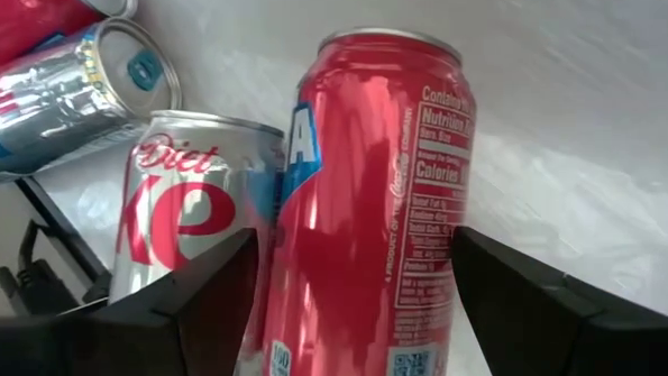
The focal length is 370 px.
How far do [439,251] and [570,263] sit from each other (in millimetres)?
81

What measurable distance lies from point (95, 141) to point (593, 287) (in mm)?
198

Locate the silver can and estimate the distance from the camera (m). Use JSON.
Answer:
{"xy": [195, 208], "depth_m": 0.119}

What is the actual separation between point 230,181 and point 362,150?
0.168 feet

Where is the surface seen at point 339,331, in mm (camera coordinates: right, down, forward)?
(1, 38, 95)

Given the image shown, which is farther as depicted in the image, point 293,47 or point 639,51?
point 293,47

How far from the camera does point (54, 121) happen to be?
0.16 meters

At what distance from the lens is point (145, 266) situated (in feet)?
0.39

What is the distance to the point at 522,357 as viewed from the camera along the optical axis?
0.258ft

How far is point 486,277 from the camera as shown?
0.298ft

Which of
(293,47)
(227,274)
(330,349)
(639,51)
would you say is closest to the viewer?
(227,274)

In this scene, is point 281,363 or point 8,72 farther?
point 8,72

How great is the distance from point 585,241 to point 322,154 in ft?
0.38

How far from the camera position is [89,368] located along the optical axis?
0.04m

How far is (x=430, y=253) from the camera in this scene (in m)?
0.10

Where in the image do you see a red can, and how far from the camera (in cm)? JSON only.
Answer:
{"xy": [376, 208], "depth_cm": 9.5}

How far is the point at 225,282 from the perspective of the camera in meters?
0.07

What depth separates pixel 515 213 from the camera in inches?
6.01

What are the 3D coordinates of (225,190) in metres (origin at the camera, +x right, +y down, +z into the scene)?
(-0.037, 0.001, 0.122)
